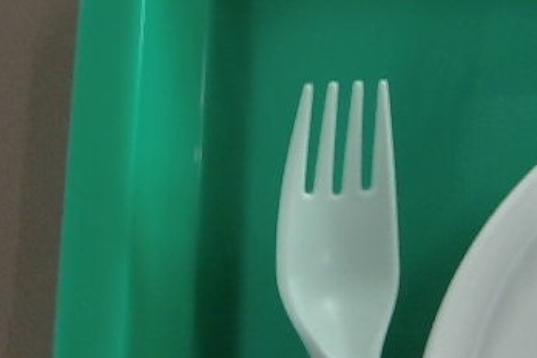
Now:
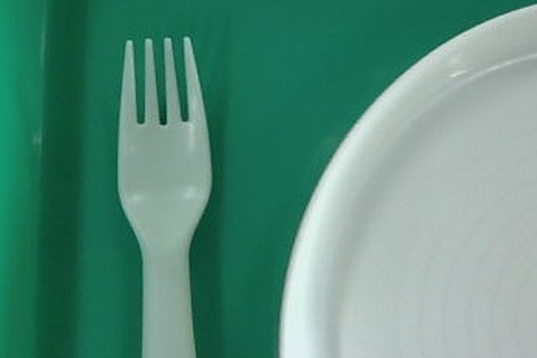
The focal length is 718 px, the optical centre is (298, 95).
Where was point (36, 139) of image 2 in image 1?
[191, 190]
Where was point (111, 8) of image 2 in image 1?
[278, 42]
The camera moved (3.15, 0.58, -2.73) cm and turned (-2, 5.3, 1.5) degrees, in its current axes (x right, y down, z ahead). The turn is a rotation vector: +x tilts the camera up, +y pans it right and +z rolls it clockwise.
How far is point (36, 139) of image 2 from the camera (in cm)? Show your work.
Same point in image 1: (191, 190)
Lens distortion: small
With the camera's turn undone = (191, 190) rotated by (2, -5.3, -1.5) degrees = (125, 170)
Disparity in x = 125 - 36 = 89 px
Pixels from centre = 125 - 298 = -173 px
Depth = (focal length · move right - pixels from centre · move ahead) / disparity = (718 · 3.15 - (-173) · (-2.73)) / 89 = (2261.7 - 472.29) / 89 = 1789.41 / 89 = 20.1 cm
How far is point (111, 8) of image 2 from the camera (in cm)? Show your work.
Same point in image 1: (278, 42)
Lens distortion: small
With the camera's turn undone = (278, 42) rotated by (2, -5.3, -1.5) degrees = (209, 18)
Disparity in x = 209 - 111 = 98 px
Pixels from centre = 209 - 298 = -89 px
Depth = (focal length · move right - pixels from centre · move ahead) / disparity = (718 · 3.15 - (-89) · (-2.73)) / 98 = (2261.7 - 242.97) / 98 = 2018.73 / 98 = 20.6 cm
